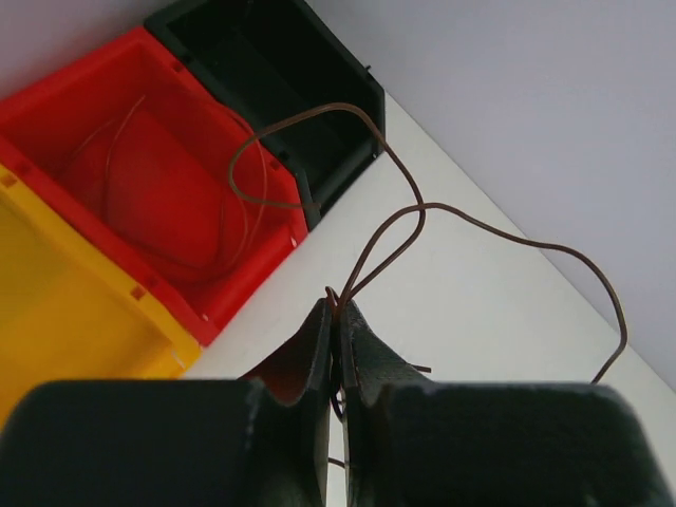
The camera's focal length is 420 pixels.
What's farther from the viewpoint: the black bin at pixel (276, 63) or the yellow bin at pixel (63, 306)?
the black bin
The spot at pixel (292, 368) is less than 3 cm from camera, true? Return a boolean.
false
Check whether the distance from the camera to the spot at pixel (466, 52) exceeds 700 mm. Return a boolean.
false
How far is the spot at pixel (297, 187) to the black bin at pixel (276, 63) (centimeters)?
~13.1 cm
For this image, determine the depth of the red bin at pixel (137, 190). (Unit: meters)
~0.310 m
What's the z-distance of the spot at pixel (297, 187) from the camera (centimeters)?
~29.9 cm
